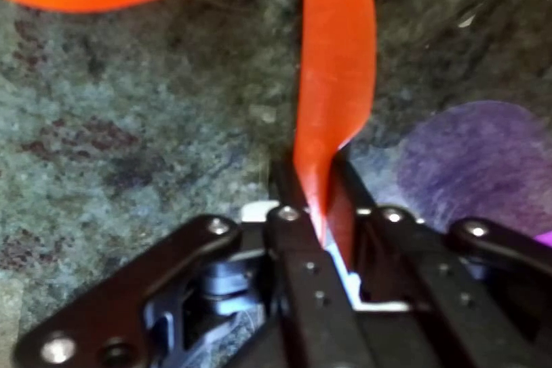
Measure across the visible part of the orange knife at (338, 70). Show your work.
Actual span ≈ 2.3 cm
Endpoints: (300, 69), (375, 71)
Span in the image = sqrt((375 - 300)^2 + (71 - 69)^2) = 75 px
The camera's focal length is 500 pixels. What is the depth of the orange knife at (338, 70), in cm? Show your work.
Depth = focal length * actual span / span in the image = 500 * 2.3 / 75 = 15.3 cm
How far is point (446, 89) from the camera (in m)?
0.154
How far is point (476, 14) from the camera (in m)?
0.144
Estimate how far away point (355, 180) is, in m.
0.150
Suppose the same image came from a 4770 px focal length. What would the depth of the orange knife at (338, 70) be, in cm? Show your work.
Depth = focal length * actual span / span in the image = 4770 * 2.3 / 75 = 146.3 cm
